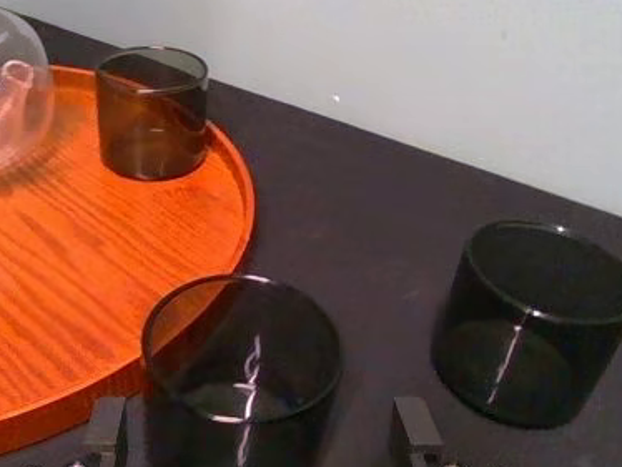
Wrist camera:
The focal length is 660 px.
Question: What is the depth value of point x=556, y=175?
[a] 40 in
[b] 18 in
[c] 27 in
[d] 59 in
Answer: b

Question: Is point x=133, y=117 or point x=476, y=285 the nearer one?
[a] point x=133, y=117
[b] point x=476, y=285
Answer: b

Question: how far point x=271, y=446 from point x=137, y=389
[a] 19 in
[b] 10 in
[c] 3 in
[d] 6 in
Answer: c

